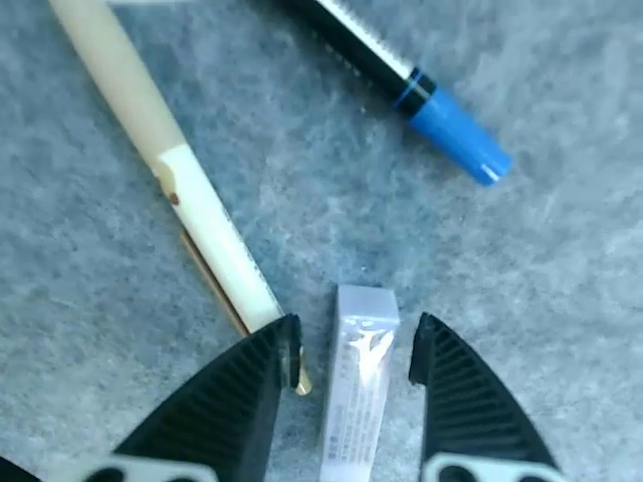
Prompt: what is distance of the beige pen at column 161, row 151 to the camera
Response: 4.2 inches

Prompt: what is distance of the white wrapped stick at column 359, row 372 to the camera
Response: 4.8 inches

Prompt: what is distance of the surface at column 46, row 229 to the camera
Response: 4.9 inches

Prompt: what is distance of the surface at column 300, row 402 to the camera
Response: 5.8 inches

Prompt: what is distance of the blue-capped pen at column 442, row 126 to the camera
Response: 4.1 inches

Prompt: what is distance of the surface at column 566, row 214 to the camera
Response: 4.7 inches

